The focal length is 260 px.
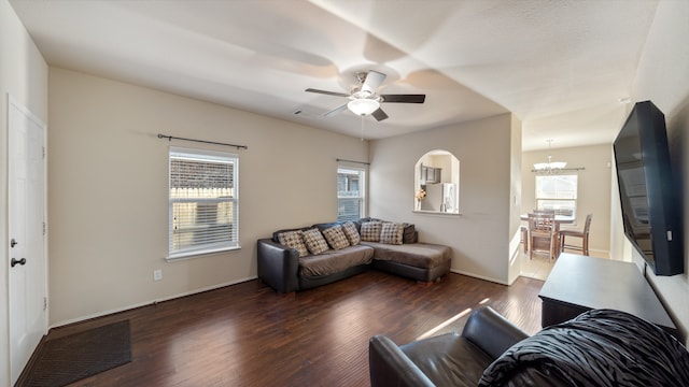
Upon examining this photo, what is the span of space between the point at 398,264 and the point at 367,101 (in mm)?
2729

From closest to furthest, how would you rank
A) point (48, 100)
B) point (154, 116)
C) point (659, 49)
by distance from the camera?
point (659, 49)
point (48, 100)
point (154, 116)

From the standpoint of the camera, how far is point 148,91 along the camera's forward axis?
10.2 feet

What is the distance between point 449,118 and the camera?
415 centimetres

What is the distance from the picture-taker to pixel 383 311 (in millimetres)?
3051

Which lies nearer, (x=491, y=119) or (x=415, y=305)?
(x=415, y=305)

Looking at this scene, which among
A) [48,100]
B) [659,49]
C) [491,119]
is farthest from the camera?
[491,119]

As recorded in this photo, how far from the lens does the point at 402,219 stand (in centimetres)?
529

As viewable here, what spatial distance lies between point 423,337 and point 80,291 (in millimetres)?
3516

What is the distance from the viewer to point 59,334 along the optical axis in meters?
2.47

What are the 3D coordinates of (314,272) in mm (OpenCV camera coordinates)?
(-407, 1086, 3609)

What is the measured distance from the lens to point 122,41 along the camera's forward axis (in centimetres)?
212

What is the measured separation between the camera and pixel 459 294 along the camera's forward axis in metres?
3.56

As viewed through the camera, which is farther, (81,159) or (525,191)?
(525,191)

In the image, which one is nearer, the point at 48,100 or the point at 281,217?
the point at 48,100

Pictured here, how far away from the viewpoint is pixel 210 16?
182 centimetres

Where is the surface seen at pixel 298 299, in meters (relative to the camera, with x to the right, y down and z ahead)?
(-0.58, 1.34, 3.32)

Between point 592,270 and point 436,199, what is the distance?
11.4 ft

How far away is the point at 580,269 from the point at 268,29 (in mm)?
3005

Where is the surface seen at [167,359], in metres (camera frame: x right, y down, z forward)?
(-1.44, 1.35, 2.14)

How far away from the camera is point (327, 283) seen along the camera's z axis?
3.85 metres

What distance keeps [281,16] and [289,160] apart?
9.10 ft

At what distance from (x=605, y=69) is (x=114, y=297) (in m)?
5.48
